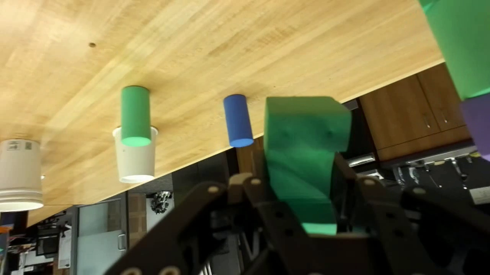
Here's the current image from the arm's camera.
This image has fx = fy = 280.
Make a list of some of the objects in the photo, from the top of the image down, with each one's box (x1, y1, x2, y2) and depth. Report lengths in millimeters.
wooden cabinet: [417, 64, 465, 131], 1956 mm
wooden cabinet: [360, 76, 440, 150], 2074 mm
green cylinder: [121, 86, 151, 147], 359 mm
blue cylinder: [224, 94, 253, 147], 431 mm
white paper cup: [113, 127, 158, 183], 455 mm
white paper cup: [0, 139, 43, 212], 445 mm

